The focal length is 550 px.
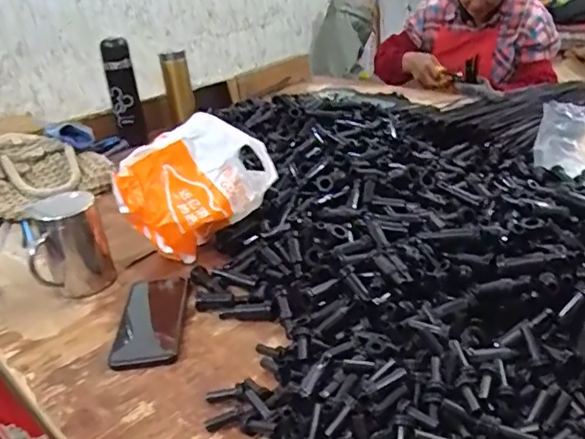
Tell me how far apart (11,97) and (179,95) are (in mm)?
1414

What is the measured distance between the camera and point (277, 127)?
107.2 cm

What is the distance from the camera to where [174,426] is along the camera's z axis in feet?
1.668

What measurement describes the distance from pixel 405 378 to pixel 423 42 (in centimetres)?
132.7

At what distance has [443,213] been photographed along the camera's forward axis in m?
0.682

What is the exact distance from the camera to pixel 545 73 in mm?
1501

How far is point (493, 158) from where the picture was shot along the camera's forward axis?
907 millimetres

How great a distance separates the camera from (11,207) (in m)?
0.902

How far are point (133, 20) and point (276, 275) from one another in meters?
2.430

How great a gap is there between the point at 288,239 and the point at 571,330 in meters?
0.338

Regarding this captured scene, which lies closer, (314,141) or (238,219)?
(238,219)

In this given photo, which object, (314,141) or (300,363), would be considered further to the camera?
(314,141)

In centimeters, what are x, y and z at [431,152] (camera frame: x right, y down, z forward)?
(23.2, -11.1, 91.9)

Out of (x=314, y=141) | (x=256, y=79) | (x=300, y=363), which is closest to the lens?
(x=300, y=363)

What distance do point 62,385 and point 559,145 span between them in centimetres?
76.1

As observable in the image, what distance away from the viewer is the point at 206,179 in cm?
73.0

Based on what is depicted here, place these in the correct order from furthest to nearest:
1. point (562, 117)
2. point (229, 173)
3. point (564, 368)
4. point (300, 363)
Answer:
point (562, 117) > point (229, 173) > point (300, 363) > point (564, 368)

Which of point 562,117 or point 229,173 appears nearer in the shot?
point 229,173

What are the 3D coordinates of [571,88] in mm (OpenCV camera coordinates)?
(634, -297, 1251)

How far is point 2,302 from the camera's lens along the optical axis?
725mm

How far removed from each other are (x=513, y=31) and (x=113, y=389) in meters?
1.368

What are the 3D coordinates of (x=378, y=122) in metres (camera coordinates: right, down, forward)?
(0.164, -0.183, 1.041)

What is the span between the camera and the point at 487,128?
3.140 ft
